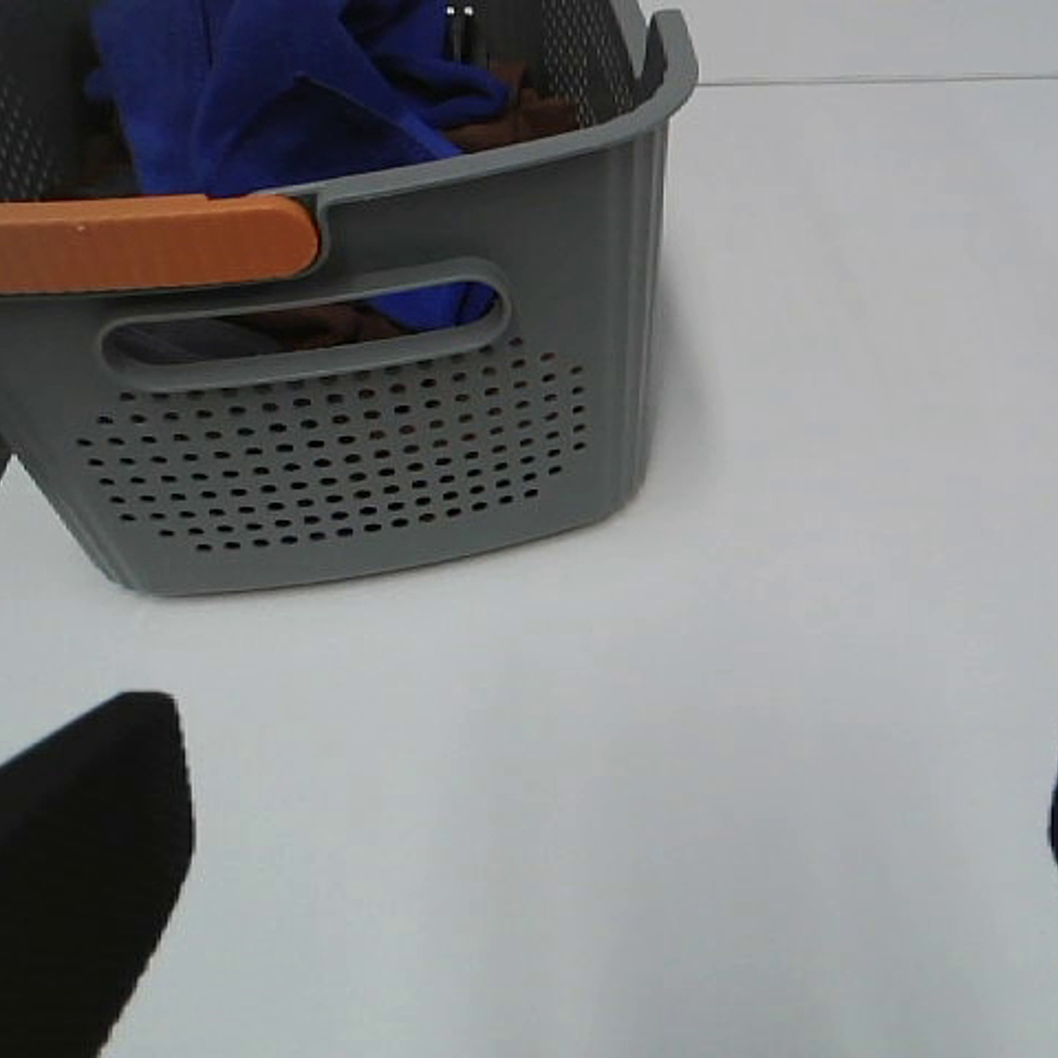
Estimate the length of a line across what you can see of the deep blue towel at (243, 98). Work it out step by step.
Physical size ≈ 20.3 cm
Edge pixels: (93, 98), (508, 98)
Size in pixels = 508 − 93 = 415 px
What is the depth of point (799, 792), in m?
0.38
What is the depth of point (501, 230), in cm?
32.1
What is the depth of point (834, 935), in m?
0.35
